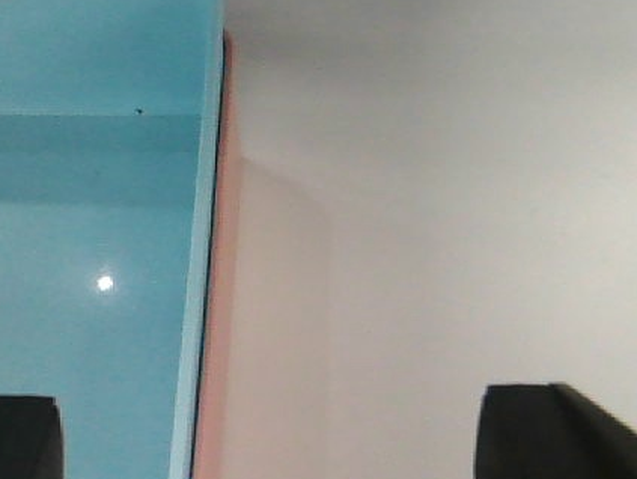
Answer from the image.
closer: the point at x=438, y=381 or the point at x=533, y=51	point at x=438, y=381
the point at x=193, y=276 distance from viewpoint (m)	0.248
shallower of the point at x=157, y=360 and the point at x=205, y=119	point at x=205, y=119
camera-to-point at x=3, y=183 distance (m)	0.381
distance from camera to the point at x=27, y=238 (m)	0.382
